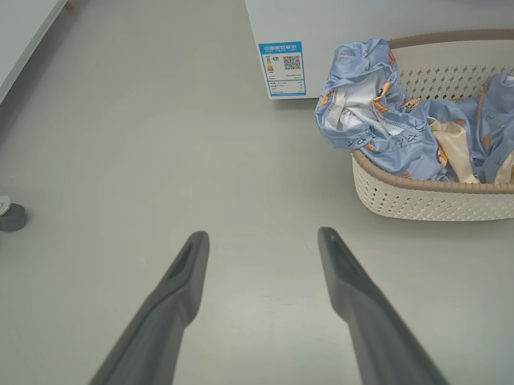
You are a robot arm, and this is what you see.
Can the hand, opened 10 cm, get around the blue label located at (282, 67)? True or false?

True.

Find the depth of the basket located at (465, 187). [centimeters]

Depth: 27.4 cm.

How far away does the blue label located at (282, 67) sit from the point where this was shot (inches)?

18.3 in, roughly.

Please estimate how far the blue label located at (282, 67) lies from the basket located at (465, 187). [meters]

Around 0.327 m.

